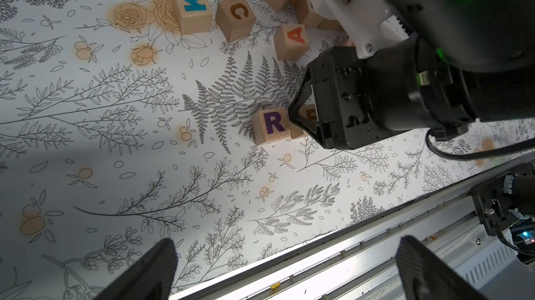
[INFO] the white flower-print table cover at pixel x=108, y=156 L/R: left
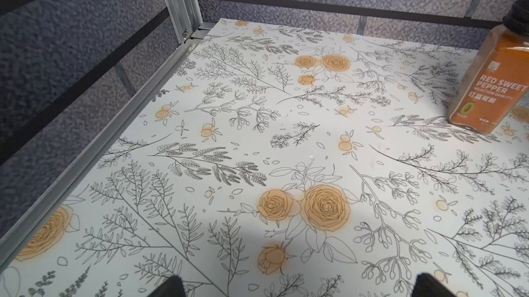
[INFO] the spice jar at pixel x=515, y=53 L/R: right
